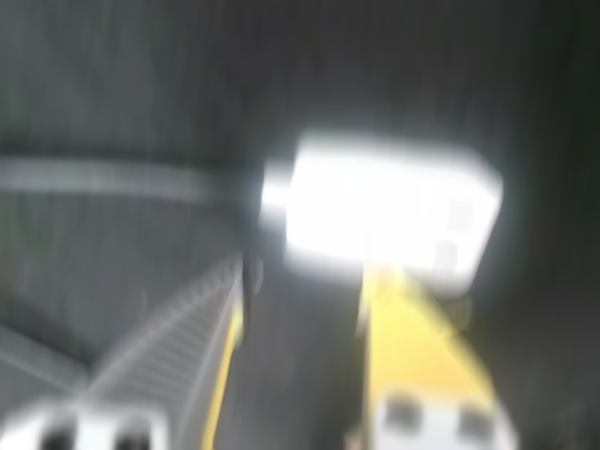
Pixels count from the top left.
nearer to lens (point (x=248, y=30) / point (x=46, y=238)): point (x=248, y=30)
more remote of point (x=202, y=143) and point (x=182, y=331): point (x=202, y=143)
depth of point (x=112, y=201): 12.6 centimeters
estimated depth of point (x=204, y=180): 12.4 centimeters
